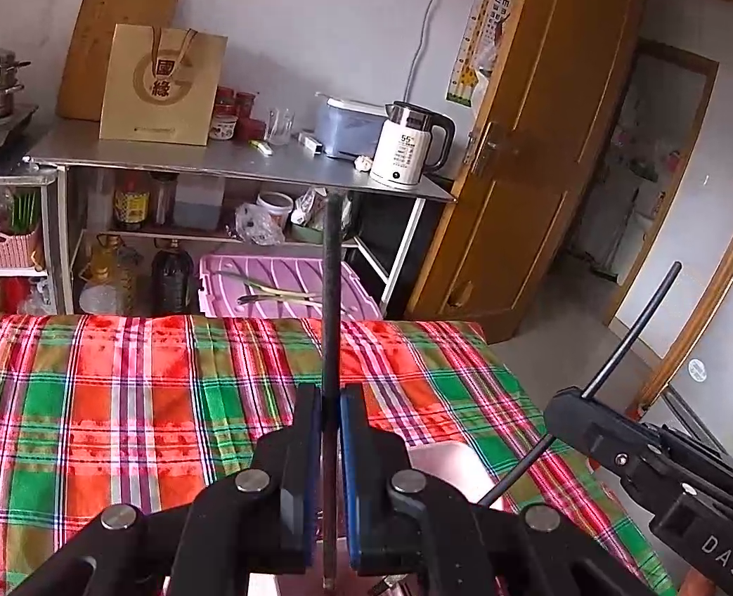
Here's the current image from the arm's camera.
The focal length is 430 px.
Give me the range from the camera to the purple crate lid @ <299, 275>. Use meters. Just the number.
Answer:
1.429
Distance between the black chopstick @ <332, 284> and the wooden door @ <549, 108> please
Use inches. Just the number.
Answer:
59.4
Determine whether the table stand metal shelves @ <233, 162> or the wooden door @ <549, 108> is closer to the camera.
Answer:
table stand metal shelves
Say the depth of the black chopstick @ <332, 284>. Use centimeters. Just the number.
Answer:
11.9
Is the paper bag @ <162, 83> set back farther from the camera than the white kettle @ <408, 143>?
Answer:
No
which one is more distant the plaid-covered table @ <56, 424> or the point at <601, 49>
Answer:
point at <601, 49>
